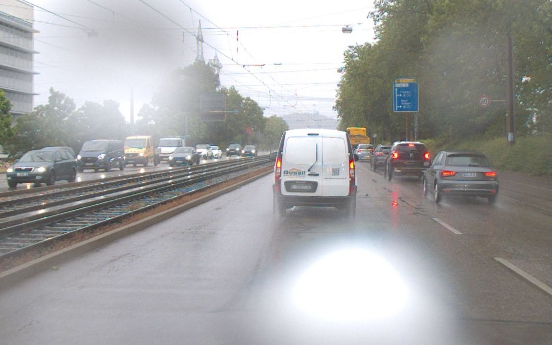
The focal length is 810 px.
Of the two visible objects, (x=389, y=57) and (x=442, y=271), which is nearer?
(x=442, y=271)

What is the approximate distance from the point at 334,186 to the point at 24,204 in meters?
11.9

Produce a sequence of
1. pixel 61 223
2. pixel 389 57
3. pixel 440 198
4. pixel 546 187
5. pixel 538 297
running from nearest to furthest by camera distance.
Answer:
pixel 538 297, pixel 61 223, pixel 440 198, pixel 546 187, pixel 389 57

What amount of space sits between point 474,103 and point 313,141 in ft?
120

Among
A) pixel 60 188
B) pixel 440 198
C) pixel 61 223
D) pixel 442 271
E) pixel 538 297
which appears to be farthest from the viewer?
pixel 60 188

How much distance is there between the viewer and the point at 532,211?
20398 millimetres

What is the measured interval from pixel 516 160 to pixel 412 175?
808cm

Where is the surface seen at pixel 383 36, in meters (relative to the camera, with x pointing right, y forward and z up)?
(8.44, 62.96, 10.25)

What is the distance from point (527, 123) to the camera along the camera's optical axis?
56169 millimetres

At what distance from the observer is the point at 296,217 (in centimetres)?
1606

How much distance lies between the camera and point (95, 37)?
52.1 m

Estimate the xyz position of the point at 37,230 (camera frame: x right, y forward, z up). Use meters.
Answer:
(-5.03, 17.21, -1.15)

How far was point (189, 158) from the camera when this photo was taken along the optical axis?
2484 inches

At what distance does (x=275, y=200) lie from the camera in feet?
51.6

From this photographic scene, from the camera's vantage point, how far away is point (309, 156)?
15.9 m

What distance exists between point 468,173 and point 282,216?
7.09 meters

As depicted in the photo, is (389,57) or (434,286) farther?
(389,57)

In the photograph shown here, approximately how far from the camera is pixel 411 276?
945cm

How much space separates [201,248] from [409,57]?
159 ft

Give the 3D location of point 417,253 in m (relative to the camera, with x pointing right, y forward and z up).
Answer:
(2.03, 11.53, -1.10)

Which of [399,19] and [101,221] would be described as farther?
[399,19]

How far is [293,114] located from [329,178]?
1408mm

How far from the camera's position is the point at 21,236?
16122 millimetres
